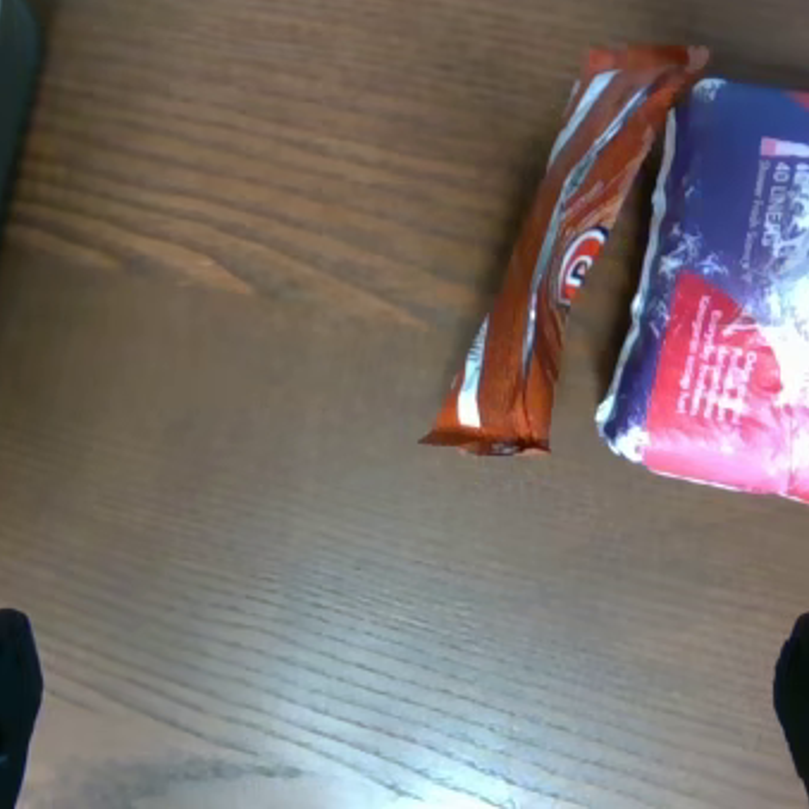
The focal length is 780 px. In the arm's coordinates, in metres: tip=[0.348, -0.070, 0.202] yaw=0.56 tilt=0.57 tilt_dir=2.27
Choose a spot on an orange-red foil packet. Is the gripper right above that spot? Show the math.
Orange-red foil packet: pixel (633, 79)
Where the gripper would land: (451, 526)
Error right in the image ≈ 0.069 m
Error up in the image ≈ 0.166 m
Image right, in the arm's axes = (cos(yaw), sin(yaw)) = (cos(0.56), sin(0.56)) = (0.847, 0.531)
Image up, in the arm's axes = (-sin(yaw), cos(yaw)) = (-0.531, 0.847)
Move = error right × image right + error up × image up = 0.069 × (0.847, 0.531) + 0.166 × (-0.531, 0.847) = (-0.030, 0.177) m
Goal = tip + move = (0.348, -0.070) + (-0.030, 0.177) = (0.318, 0.107) m
Distance to move = √((-0.030)² + 0.177²) = 0.180 m
Lined up (within 0.02 m)? 0.180 ≥ 0.02, so no
